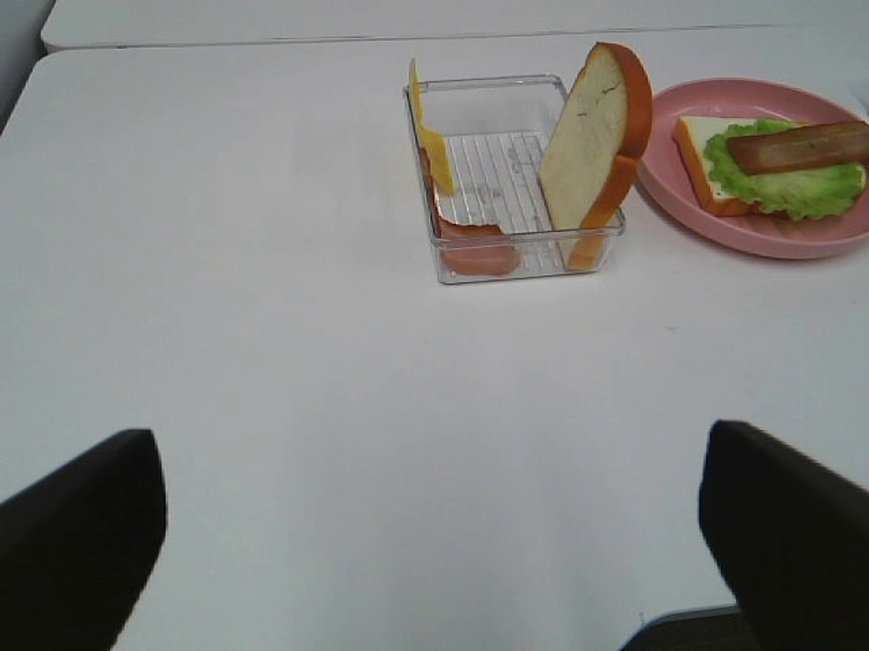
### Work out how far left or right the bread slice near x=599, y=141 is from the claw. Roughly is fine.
right by 0.11 m

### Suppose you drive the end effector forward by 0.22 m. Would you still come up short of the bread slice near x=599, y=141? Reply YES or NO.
YES

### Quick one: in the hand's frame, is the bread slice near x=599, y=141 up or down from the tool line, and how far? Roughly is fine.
up by 0.01 m

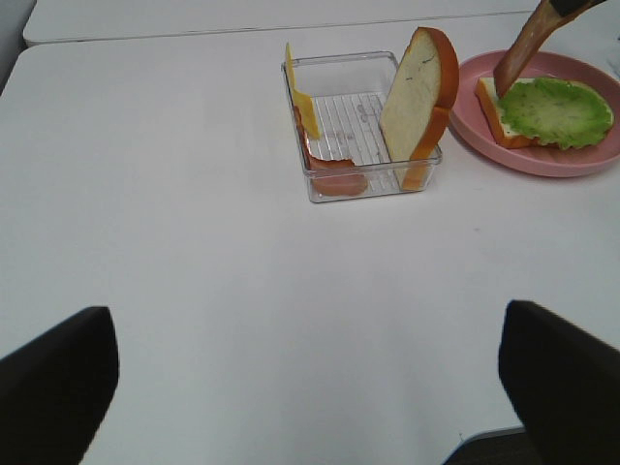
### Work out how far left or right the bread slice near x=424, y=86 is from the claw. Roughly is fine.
right by 0.11 m

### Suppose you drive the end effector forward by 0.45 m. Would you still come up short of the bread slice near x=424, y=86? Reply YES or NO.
NO

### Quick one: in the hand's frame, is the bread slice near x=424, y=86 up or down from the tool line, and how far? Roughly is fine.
up by 0.02 m

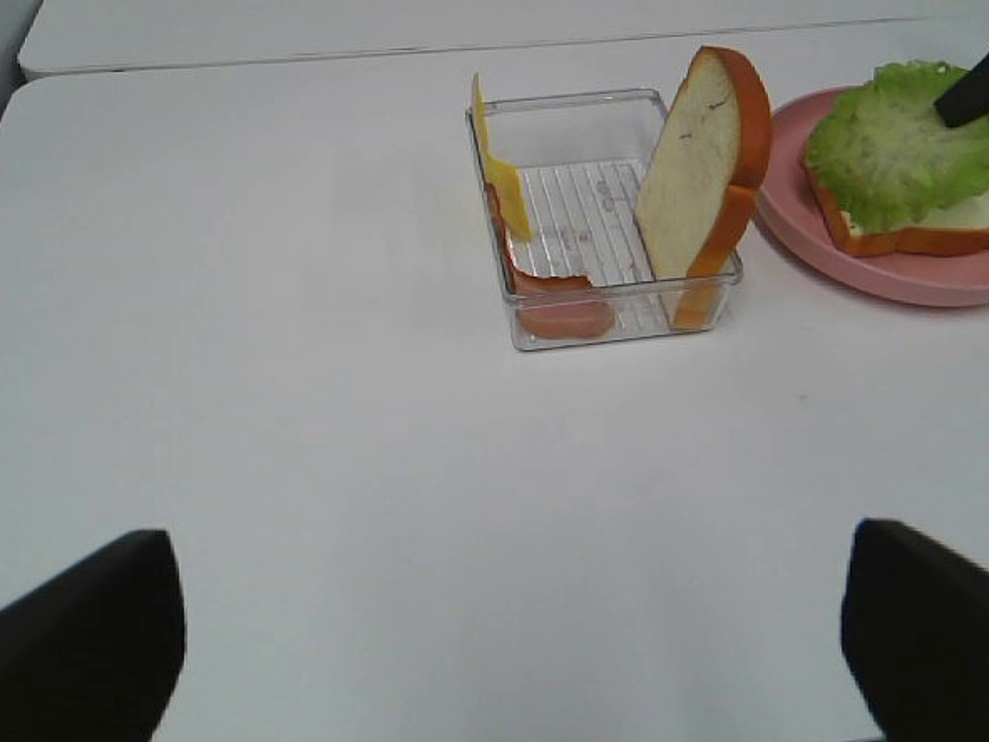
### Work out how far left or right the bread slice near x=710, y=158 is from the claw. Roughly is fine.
right by 0.11 m

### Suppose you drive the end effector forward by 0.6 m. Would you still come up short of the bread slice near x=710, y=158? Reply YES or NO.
NO

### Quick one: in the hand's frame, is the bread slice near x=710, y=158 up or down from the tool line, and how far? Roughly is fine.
up by 0.02 m

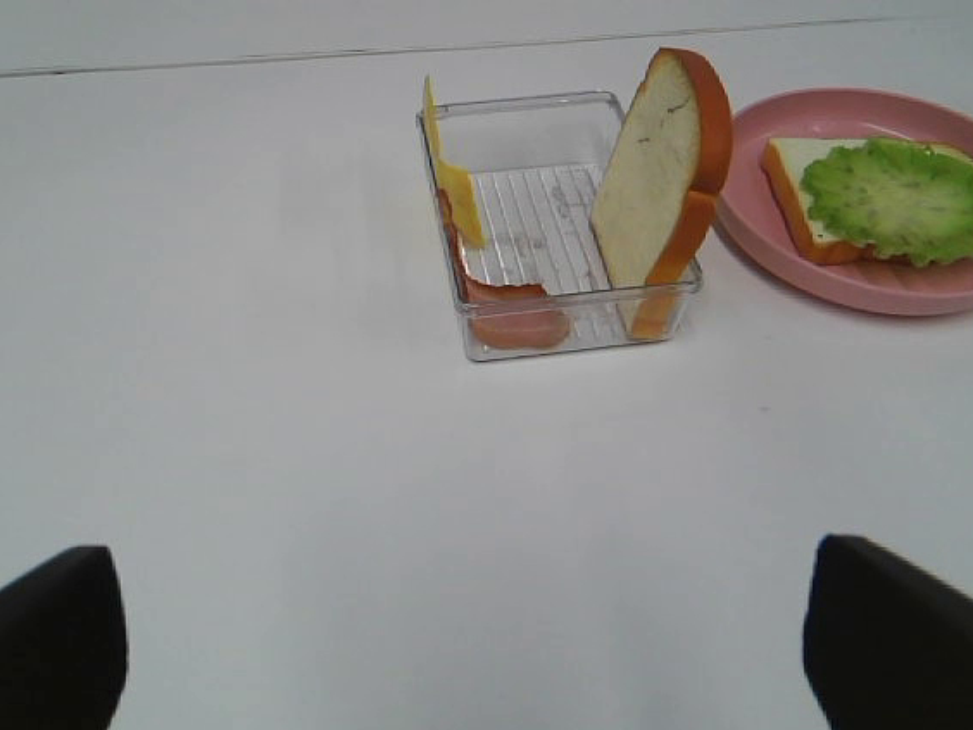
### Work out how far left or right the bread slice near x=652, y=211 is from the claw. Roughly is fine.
right by 0.11 m

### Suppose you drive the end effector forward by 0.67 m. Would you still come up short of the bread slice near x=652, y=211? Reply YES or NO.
NO

